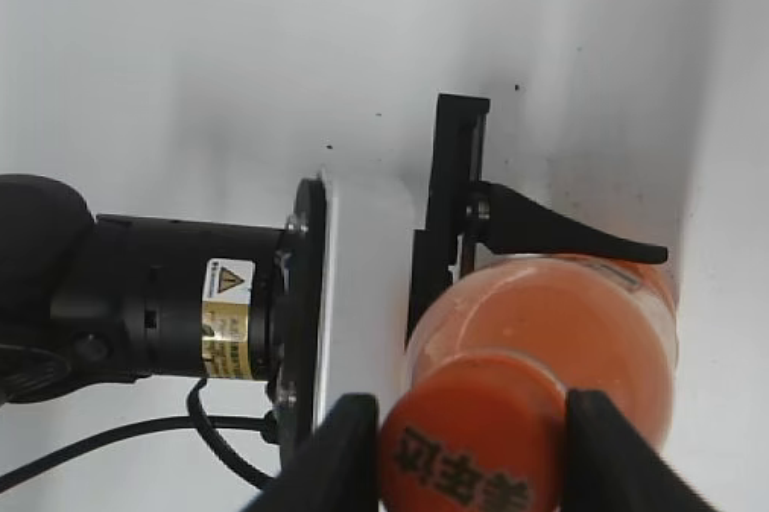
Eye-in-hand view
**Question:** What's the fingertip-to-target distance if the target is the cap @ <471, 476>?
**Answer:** Something like 0.6 in.

